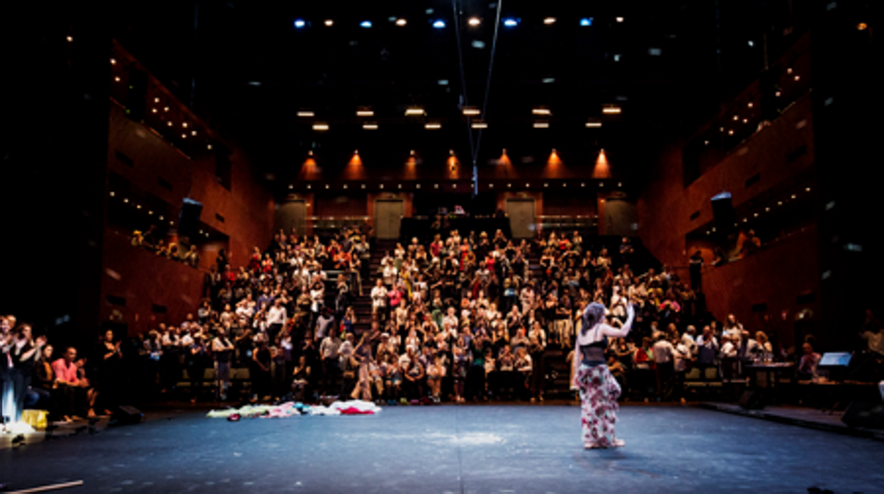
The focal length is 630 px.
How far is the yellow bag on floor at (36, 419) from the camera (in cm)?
860.2
